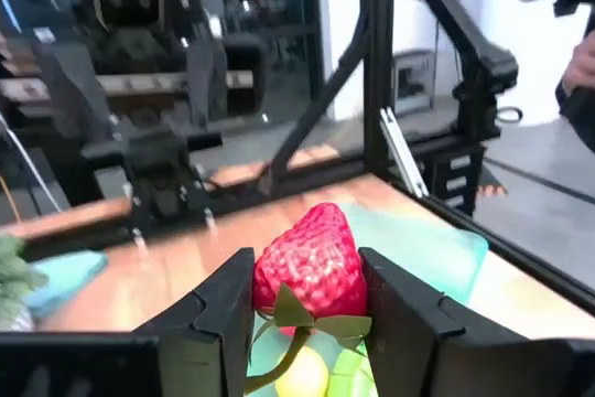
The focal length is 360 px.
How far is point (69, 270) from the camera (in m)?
0.469
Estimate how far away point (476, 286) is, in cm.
37.6
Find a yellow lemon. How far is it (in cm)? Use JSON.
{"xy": [304, 379], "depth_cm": 26.8}
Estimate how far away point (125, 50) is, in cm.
26.2
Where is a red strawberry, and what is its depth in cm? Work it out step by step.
Position in the image: (311, 259)
Edges: (257, 260), (360, 260)
Apparent size = 360 − 257 = 103 px
True size ≈ 2.7 cm
Depth = focal length × true size ÷ apparent size = 360 × 2.7 ÷ 103 = 9.4 cm
